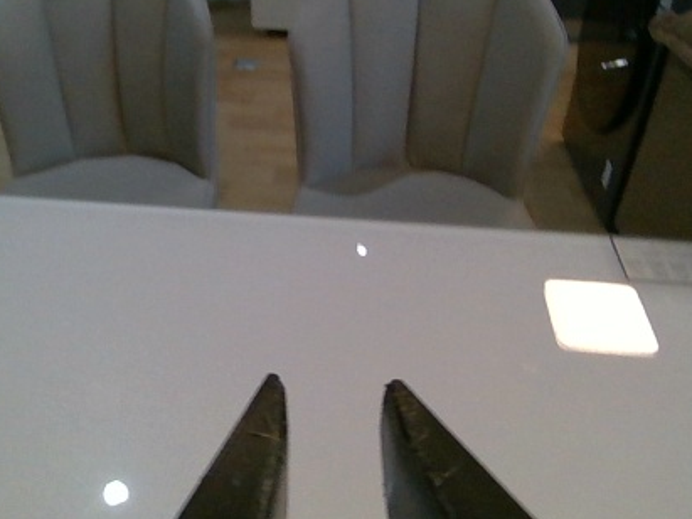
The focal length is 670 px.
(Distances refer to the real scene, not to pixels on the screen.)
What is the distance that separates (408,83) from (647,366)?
74.2 cm

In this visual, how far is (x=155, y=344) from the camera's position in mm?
590

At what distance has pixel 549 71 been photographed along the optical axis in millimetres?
1113

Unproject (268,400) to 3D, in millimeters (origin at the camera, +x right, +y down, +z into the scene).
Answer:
(-11, 19, 91)

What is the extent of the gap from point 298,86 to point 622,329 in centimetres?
71.2

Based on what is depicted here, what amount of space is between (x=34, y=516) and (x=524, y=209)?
0.994m

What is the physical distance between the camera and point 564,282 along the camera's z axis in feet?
2.297

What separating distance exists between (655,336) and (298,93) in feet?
2.409

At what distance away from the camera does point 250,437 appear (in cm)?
8.3

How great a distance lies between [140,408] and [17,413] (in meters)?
0.098

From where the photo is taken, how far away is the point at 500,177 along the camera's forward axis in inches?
48.56

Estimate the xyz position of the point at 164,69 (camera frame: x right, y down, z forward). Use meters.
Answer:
(-0.323, -0.337, 1.161)

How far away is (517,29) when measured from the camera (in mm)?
1105

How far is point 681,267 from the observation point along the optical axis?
72.3 centimetres

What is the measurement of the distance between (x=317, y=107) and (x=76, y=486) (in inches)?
33.37

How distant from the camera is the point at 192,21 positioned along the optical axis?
1.093m

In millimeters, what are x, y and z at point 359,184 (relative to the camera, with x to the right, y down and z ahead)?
(23, -143, 1286)

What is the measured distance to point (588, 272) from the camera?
0.716 metres
